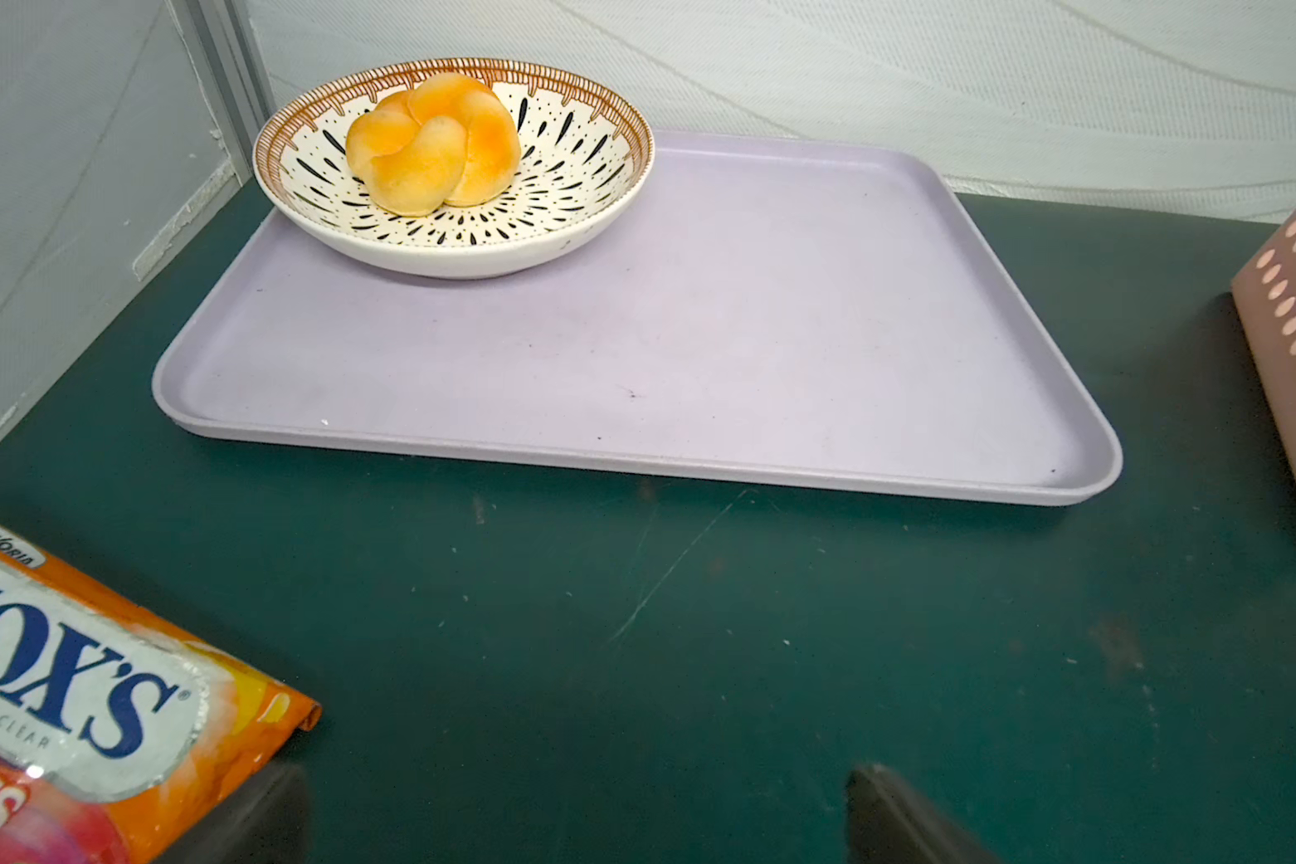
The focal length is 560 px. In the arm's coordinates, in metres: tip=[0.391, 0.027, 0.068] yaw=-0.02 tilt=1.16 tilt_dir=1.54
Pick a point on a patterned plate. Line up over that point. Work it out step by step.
Patterned plate: pixel (585, 133)
Going straight down, the gripper lands at: (567, 856)
Offset right in the picture ~ 0.008 m
Offset up in the picture ~ 0.339 m
Picture right, in the arm's axes = (cos(yaw), sin(yaw)) = (cos(-0.02), sin(-0.02)) = (1.000, -0.020)
Picture up, in the arm's axes = (-sin(yaw), cos(yaw)) = (0.020, 1.000)
Move = offset right * picture right + offset up * picture up = 0.008 * (1.000, -0.020) + 0.339 * (0.020, 1.000) = (0.015, 0.339) m
Target = tip + move = (0.391, 0.027) + (0.015, 0.339) = (0.406, 0.366) m
Length of the move = sqrt(0.015**2 + 0.339**2) = 0.339 m
Lined up already (within 0.02 m)? 0.339 >= 0.02, so no
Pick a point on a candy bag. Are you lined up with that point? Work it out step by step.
Candy bag: pixel (21, 731)
Going straight down, the gripper lands at: (567, 856)
Offset right in the picture ~ -0.133 m
Offset up in the picture ~ 0.020 m
Picture right, in the arm's axes = (cos(yaw), sin(yaw)) = (cos(-0.02), sin(-0.02)) = (1.000, -0.020)
Picture up, in the arm's axes = (-sin(yaw), cos(yaw)) = (0.020, 1.000)
Move = offset right * picture right + offset up * picture up = -0.133 * (1.000, -0.020) + 0.020 * (0.020, 1.000) = (-0.133, 0.023) m
Target = tip + move = (0.391, 0.027) + (-0.133, 0.023) = (0.258, 0.050) m
Length of the move = sqrt((-0.133)**2 + 0.023**2) = 0.135 m
Lined up (within 0.02 m)? 0.135 >= 0.02, so no
